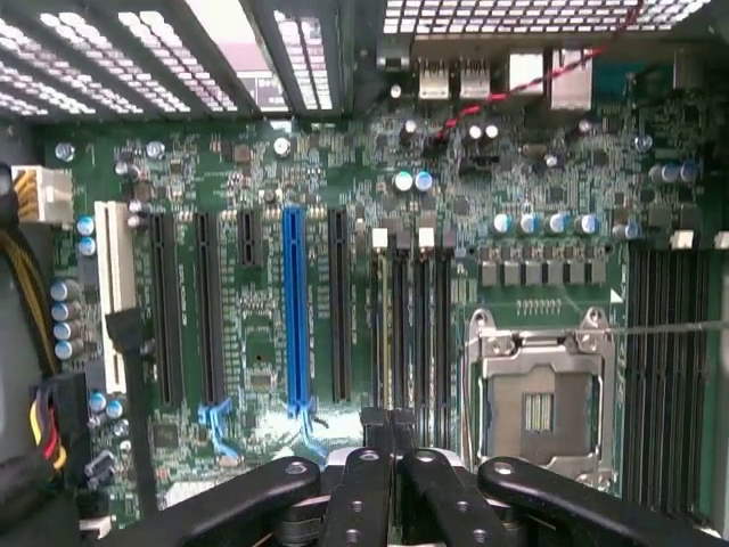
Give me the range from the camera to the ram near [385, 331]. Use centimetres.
21.6cm
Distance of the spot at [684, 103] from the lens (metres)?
0.213m
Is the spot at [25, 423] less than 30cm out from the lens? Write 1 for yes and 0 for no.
1
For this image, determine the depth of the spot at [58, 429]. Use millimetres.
196mm
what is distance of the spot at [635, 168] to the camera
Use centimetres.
21.5cm
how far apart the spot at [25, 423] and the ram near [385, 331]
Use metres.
0.169m
